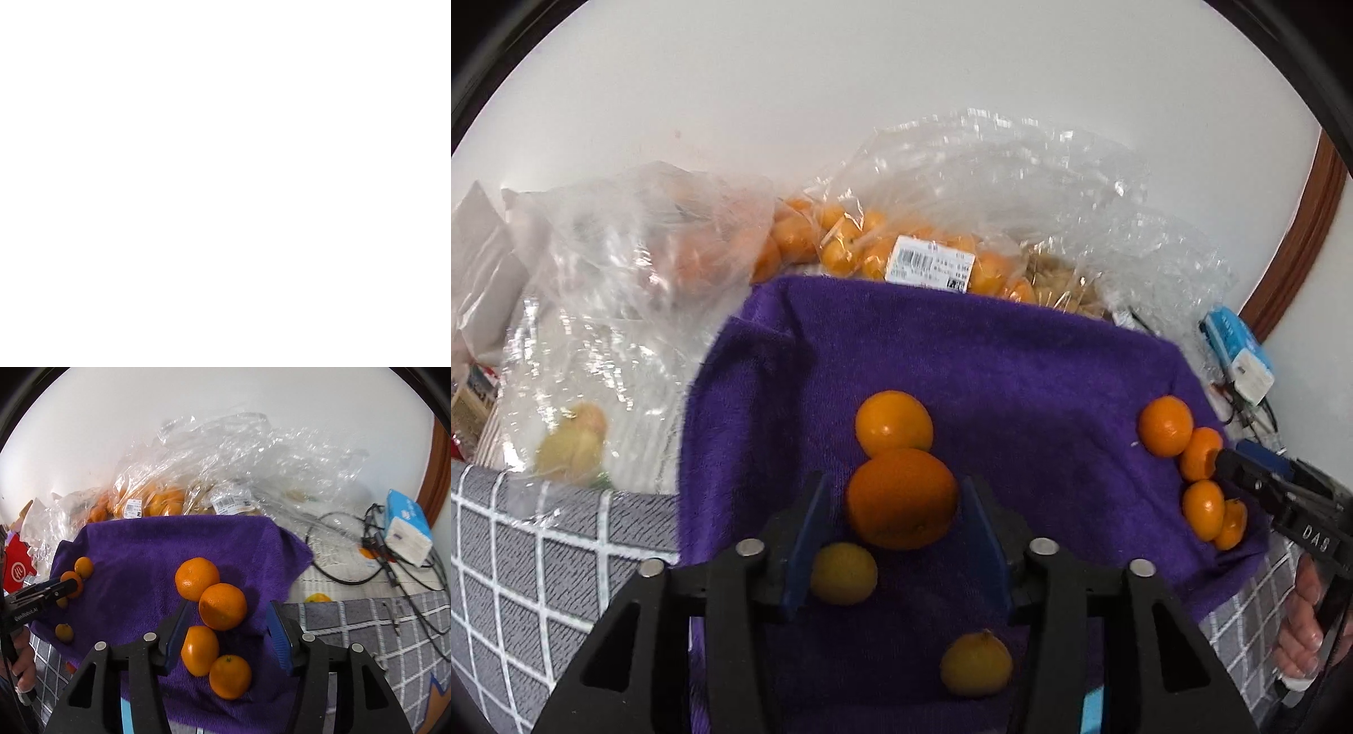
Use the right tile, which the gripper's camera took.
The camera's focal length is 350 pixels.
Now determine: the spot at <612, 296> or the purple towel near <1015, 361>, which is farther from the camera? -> The purple towel near <1015, 361>
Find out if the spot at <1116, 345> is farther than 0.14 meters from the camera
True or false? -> True
